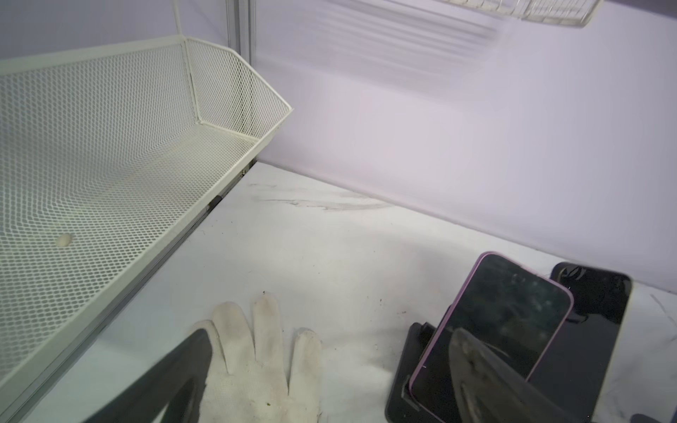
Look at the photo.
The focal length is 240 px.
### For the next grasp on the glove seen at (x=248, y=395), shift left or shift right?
left

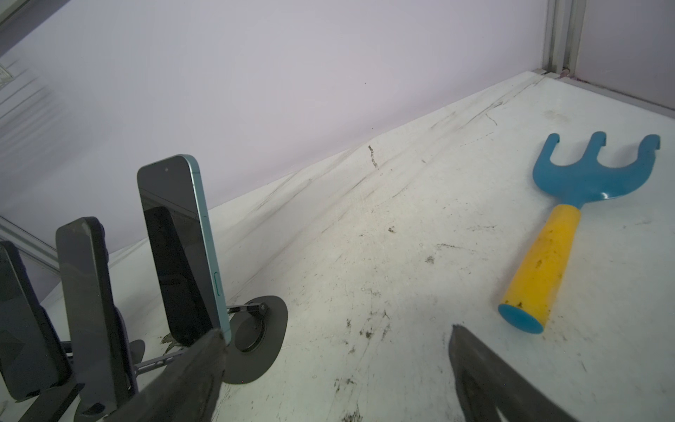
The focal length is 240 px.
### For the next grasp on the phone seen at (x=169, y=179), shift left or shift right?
left

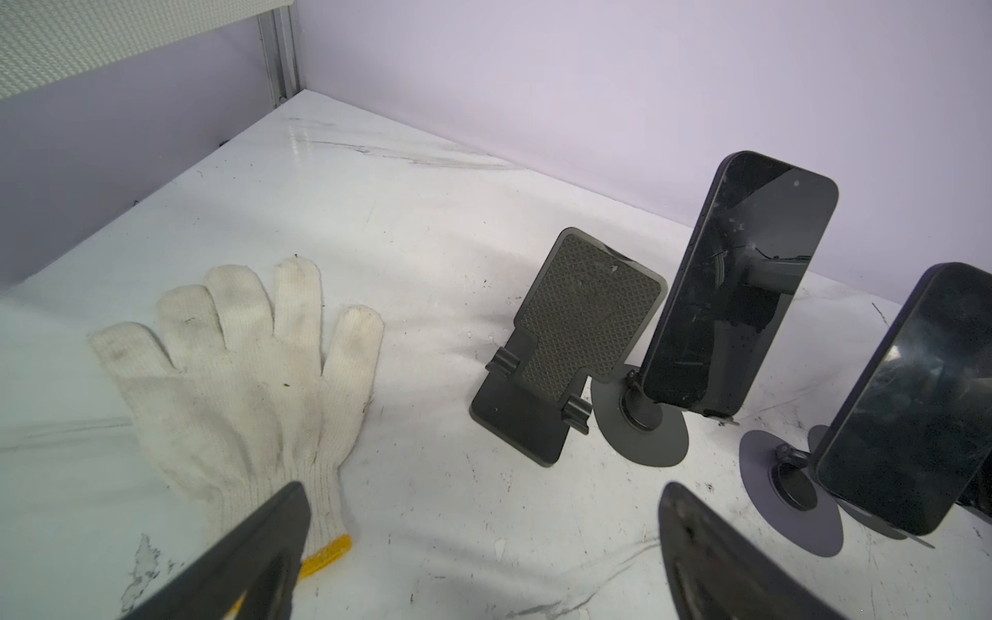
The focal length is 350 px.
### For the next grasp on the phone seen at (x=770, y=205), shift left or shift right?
right

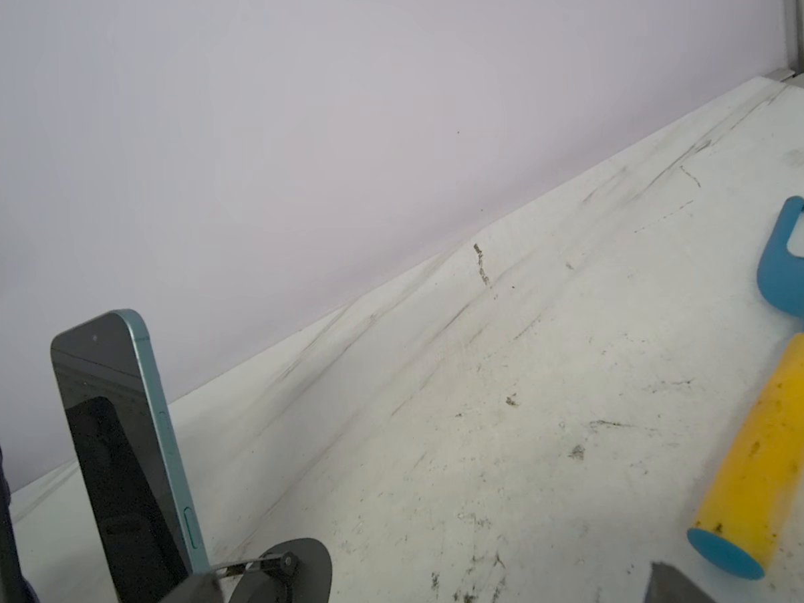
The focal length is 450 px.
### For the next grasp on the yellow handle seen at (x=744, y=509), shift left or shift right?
right

